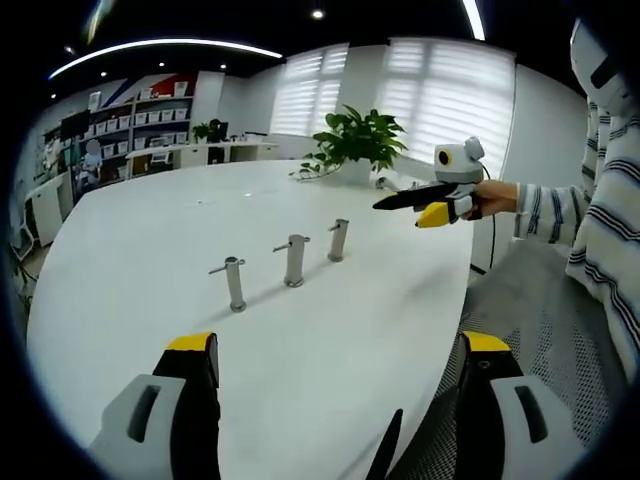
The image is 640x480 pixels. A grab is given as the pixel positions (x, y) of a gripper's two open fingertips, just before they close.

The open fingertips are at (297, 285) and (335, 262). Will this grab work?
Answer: No

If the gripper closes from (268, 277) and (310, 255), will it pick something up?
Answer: Yes

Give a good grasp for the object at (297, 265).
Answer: [[285, 252], [308, 266]]

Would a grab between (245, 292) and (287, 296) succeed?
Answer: No

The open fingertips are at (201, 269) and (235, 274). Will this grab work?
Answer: No

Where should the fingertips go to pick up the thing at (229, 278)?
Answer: [[213, 282], [251, 287]]

